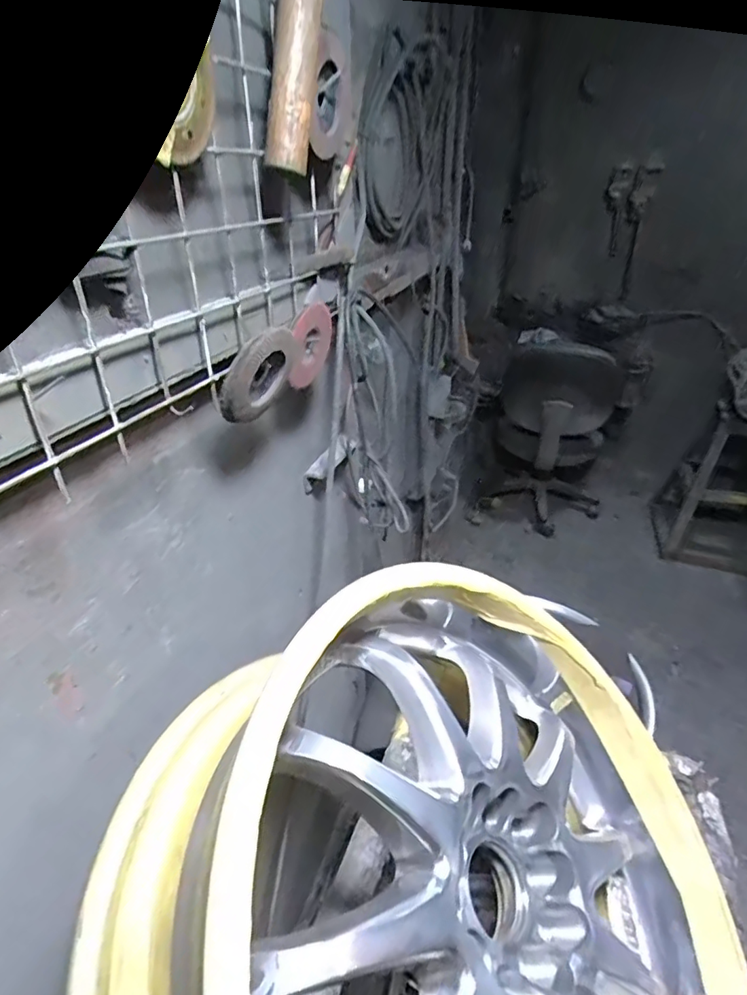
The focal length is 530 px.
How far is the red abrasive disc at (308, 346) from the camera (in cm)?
59.7
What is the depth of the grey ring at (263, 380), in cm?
49.6
